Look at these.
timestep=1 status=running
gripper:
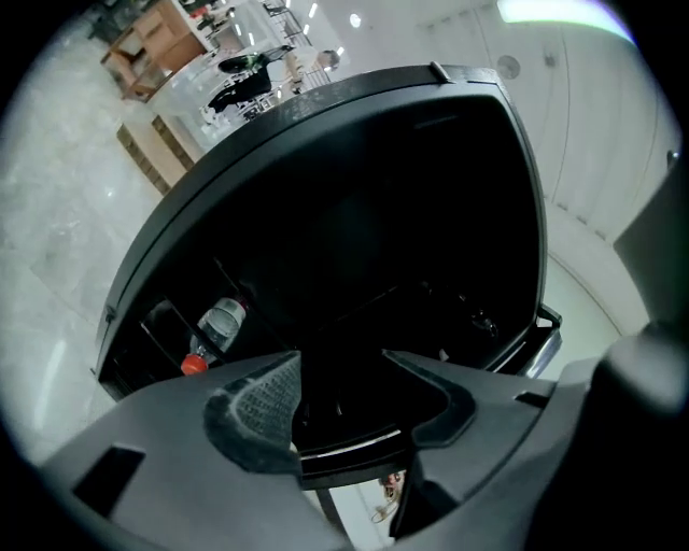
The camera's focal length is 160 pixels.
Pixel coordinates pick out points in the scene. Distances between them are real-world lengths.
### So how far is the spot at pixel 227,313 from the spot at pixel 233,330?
About 3.0 centimetres.

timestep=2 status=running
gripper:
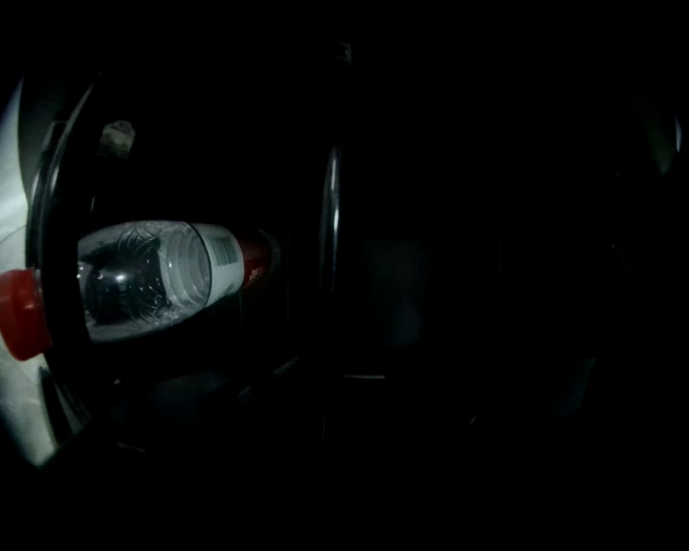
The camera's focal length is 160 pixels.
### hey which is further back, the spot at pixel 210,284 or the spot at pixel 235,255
The spot at pixel 235,255.

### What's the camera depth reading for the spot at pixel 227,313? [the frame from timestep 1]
About 23.6 centimetres.

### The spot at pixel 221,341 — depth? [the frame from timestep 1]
About 20.5 centimetres.

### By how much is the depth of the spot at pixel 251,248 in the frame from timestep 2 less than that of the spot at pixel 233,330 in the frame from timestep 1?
9.1 centimetres.

